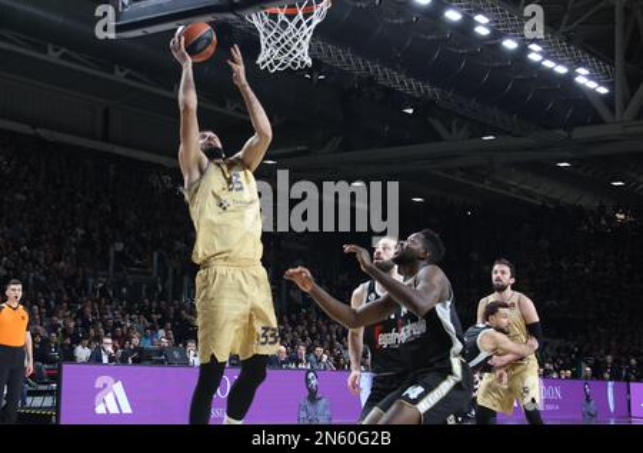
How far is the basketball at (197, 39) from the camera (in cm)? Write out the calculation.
Endpoints: (191, 23), (206, 60)
Physical size ~ 27.4 cm
Size in pixels = sqrt((206 - 191)**2 + (60 - 23)**2) = 40 px
Focal length ~ 940 px
Depth = focal length * physical size / size in pixels = 940 * 27.4 / 40 = 643.9 cm
